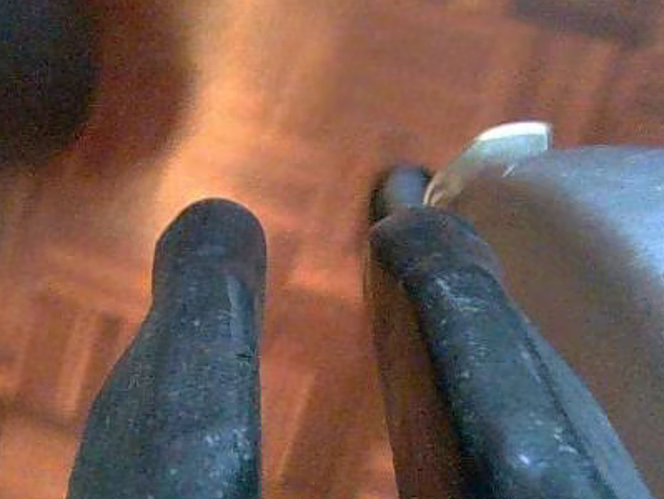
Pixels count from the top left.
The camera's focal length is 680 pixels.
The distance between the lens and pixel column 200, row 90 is 0.598 m.
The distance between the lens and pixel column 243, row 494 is 0.056 m.
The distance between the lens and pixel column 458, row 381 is 0.064 m.
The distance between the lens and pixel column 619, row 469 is 0.061 m.
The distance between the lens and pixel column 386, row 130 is 0.596 m.
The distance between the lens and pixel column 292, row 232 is 0.618 m.
